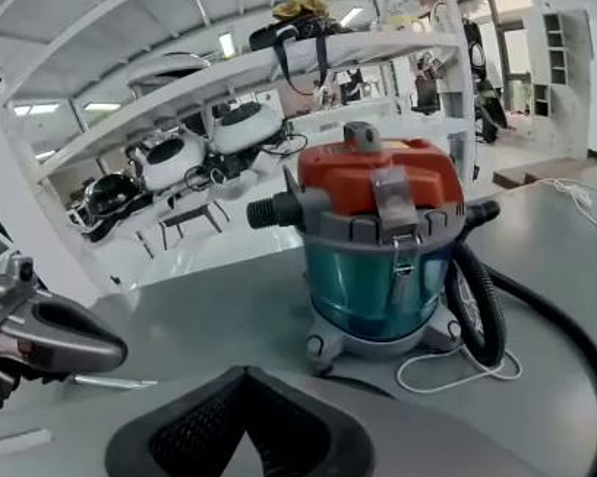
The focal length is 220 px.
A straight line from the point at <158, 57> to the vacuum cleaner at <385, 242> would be 1.169 metres long.
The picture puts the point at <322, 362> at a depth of 0.448 metres.
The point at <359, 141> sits 0.326 metres from the camera.
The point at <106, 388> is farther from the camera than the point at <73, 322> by 0.282 metres.
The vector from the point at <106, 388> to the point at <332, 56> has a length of 1.705 metres.
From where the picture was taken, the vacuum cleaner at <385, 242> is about 0.307 metres away.
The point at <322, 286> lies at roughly 0.442 metres from the camera.
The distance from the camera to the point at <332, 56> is 1.006 metres.
